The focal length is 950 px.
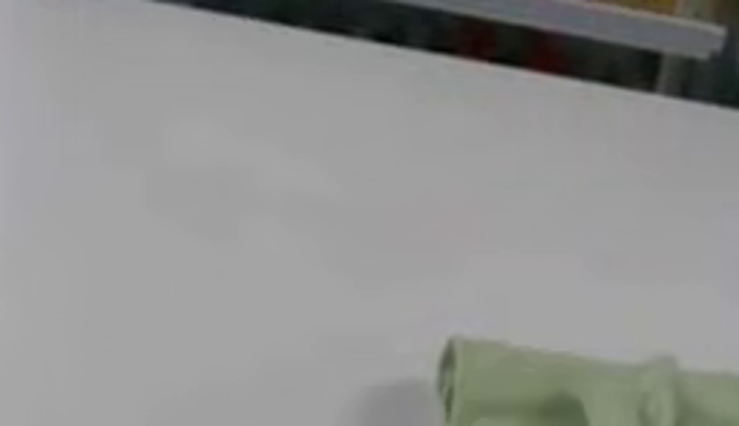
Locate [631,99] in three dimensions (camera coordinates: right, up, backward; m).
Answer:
(0.151, 0.065, -0.536)

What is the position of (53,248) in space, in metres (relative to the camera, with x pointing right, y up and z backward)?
(-0.102, -0.013, -0.326)

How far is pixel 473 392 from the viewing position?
0.854ft

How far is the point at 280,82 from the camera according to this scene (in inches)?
19.01

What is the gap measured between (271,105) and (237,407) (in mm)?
217

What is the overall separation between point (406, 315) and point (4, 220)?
139 mm

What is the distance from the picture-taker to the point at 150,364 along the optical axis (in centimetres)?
27.8

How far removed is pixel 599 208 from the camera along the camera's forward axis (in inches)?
16.02

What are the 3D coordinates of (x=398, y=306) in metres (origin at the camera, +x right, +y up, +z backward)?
(0.011, -0.032, -0.320)

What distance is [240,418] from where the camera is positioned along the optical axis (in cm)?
26.1

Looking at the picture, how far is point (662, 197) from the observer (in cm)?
42.5

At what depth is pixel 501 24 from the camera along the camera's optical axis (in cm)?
122.8

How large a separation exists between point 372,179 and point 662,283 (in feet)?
0.415

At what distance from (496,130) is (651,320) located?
0.161 meters

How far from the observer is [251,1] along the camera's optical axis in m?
1.301

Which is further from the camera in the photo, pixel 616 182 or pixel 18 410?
pixel 616 182

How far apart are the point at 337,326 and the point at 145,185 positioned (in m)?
0.109

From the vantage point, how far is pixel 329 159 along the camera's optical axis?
0.412 metres

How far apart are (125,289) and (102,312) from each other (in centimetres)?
1.4
